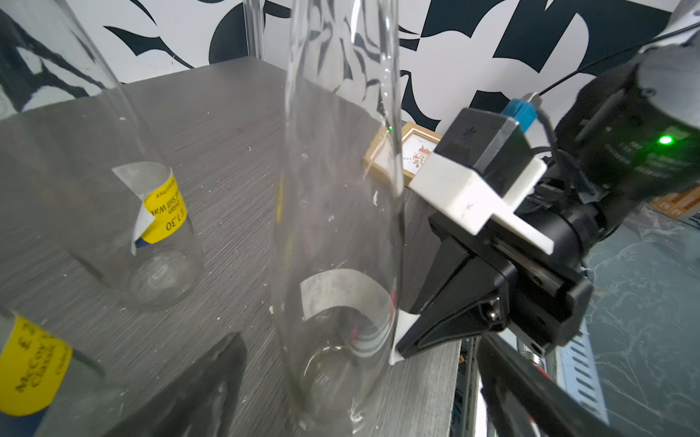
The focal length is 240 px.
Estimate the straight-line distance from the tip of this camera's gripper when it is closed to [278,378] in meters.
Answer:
0.158

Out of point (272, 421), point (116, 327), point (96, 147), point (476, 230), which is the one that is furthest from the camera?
point (116, 327)

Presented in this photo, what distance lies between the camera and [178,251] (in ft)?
0.670

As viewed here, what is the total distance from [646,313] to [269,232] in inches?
20.46

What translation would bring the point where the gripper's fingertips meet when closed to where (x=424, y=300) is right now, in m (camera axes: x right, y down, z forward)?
(0.043, 0.004, 0.062)

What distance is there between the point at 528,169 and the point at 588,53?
574 mm

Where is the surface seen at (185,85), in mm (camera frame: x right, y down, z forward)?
(-370, -251, 526)

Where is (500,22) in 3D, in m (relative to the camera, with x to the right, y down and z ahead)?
(0.289, -0.354, 0.494)

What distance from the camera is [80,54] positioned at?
124 millimetres

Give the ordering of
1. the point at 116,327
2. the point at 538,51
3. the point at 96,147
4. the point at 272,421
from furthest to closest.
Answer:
the point at 538,51
the point at 116,327
the point at 272,421
the point at 96,147

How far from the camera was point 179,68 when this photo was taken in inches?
22.76

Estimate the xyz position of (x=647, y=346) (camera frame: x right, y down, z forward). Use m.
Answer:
(0.357, 0.159, 0.301)

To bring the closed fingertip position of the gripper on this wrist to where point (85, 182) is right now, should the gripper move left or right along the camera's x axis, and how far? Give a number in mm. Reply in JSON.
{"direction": "left", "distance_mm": 153}

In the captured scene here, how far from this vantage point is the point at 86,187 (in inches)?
5.48

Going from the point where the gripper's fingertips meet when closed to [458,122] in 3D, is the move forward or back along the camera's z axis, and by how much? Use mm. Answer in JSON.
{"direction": "forward", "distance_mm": 20}

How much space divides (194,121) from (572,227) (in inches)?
21.12

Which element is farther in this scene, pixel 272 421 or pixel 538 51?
pixel 538 51

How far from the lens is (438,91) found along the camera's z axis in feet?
1.992

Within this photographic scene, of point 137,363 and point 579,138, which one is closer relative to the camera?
point 579,138

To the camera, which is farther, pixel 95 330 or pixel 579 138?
pixel 95 330

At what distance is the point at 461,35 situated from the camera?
1.742 ft

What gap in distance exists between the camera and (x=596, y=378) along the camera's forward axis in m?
0.263

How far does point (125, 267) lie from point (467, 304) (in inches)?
9.16

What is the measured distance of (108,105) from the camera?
0.460 feet

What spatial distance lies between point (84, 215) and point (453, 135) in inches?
8.32

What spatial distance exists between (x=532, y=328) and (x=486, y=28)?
0.574m

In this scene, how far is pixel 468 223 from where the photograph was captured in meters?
0.109
